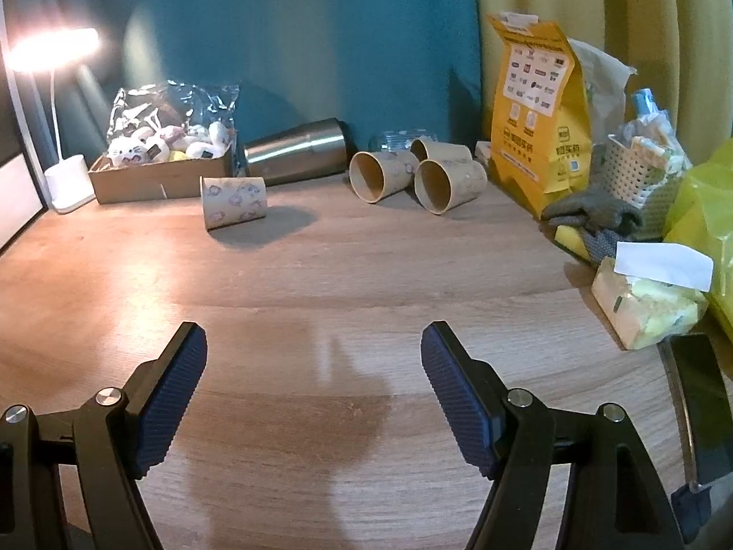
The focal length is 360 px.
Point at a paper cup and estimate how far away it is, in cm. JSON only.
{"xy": [371, 166], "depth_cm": 49.7}
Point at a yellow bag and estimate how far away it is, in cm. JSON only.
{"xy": [540, 120], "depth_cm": 36.2}
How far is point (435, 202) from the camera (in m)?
0.466
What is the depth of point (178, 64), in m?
0.528
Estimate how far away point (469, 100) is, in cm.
56.3
